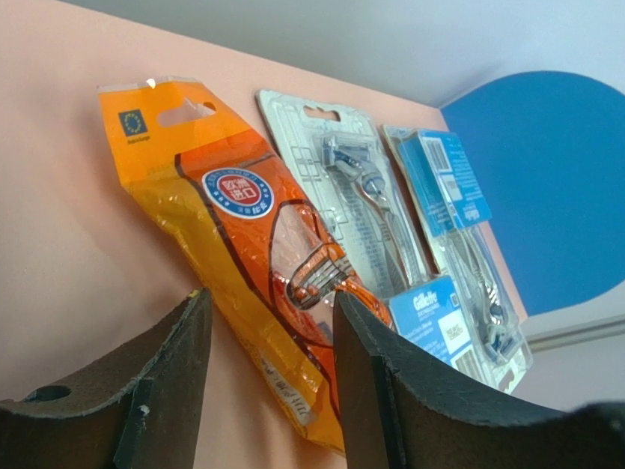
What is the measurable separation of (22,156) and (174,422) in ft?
0.321

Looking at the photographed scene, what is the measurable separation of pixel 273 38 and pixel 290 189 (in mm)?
250

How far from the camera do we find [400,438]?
6.9 centimetres

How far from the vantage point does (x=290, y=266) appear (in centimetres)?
16.0

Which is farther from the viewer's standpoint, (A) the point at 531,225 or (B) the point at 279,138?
(A) the point at 531,225

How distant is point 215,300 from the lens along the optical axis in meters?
0.160

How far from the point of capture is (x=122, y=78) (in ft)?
0.586

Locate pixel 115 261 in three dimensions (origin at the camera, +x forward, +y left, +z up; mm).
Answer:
(149, 62, -8)

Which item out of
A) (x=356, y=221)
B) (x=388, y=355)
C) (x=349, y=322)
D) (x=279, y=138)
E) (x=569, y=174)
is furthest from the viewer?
(x=569, y=174)

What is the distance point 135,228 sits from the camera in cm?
15.9

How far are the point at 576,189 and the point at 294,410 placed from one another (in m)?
0.335

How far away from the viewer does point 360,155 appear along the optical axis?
0.284 meters

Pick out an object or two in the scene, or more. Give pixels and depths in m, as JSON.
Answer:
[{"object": "bag", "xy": [236, 211], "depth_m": 0.156}, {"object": "blister packs", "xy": [372, 211], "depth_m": 0.274}]

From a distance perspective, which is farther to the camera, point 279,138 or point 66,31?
point 279,138

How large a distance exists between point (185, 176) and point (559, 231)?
13.88 inches

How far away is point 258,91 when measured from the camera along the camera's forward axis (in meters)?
0.244

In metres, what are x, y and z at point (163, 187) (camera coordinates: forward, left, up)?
(0.150, 0.047, 0.015)

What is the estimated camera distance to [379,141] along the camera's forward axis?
308 millimetres
